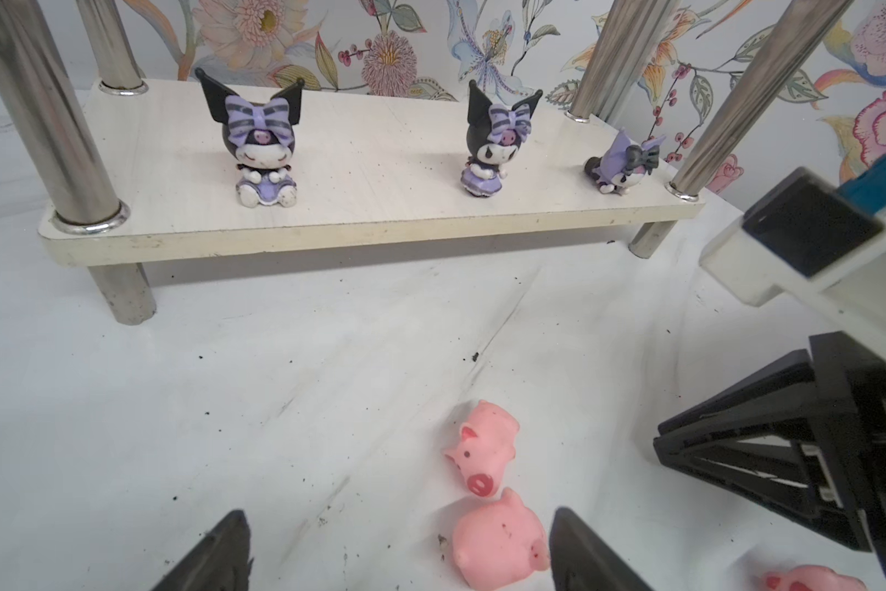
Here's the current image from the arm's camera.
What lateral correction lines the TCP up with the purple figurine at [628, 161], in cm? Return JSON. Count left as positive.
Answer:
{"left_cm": -18.2}
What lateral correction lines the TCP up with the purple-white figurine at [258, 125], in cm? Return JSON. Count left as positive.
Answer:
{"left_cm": 6.8}
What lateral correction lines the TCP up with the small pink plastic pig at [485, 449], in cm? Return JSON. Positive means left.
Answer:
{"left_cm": -4.4}
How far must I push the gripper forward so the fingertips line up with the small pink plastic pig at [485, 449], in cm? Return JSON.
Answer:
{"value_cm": 7.6}
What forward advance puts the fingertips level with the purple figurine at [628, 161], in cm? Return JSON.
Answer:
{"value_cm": 24.8}
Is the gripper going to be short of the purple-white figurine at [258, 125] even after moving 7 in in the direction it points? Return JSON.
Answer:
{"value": false}
